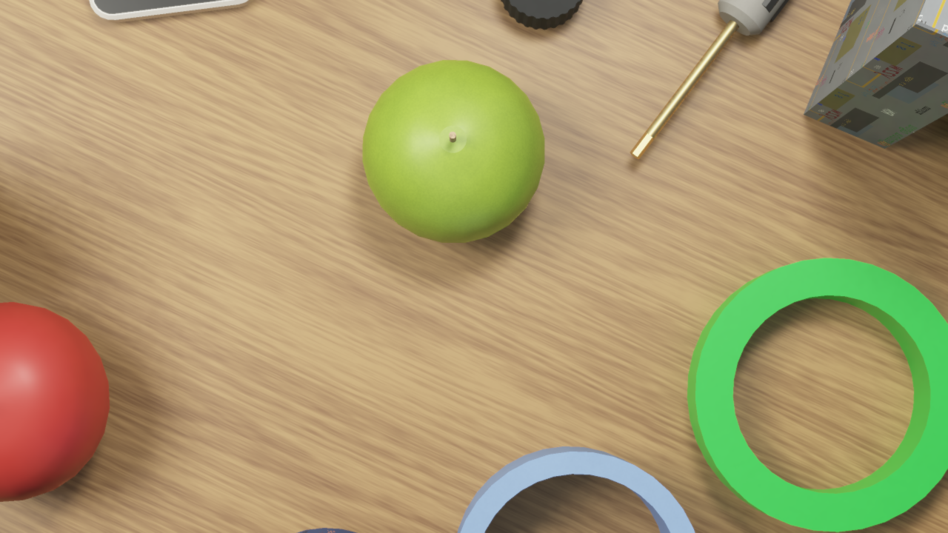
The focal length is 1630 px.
**What's the depth of pixel (494, 73) in this frame (mm)?**
I'd estimate 612 mm.

**Depth estimate for pixel (43, 92), please. Answer in mm.**
Approximately 659 mm.

**Camera-to-pixel (4, 77) range (mm)?**
Roughly 659 mm from the viewpoint.

**Is pixel (658, 353) out past 900 mm from the camera?**
No.

